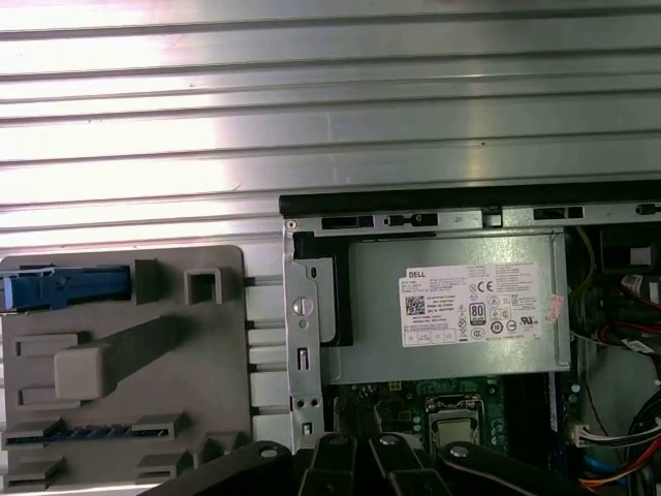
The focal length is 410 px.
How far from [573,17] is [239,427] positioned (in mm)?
496

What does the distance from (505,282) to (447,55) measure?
25.9 centimetres

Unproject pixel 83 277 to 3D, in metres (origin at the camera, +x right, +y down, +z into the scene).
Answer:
(-0.164, 0.017, 0.269)

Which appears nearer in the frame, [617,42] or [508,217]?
[508,217]

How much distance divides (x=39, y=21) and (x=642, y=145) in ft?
1.894

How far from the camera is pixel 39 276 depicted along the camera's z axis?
228 mm

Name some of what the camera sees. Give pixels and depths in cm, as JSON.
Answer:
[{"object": "fixture plate", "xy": [124, 350], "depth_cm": 26.4}, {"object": "disk", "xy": [62, 289], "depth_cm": 24.6}]

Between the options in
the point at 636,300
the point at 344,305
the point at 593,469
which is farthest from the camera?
the point at 593,469

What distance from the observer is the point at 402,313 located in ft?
0.722

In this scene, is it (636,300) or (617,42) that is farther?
(617,42)

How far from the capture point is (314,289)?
20.7cm

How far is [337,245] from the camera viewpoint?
21.0 cm

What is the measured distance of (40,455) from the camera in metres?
0.360

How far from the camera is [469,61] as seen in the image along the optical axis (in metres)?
0.383

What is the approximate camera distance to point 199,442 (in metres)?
0.365

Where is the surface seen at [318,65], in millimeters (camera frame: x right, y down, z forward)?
(-11, -174, 379)

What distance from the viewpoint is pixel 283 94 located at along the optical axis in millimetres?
379

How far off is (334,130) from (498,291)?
8.87 inches
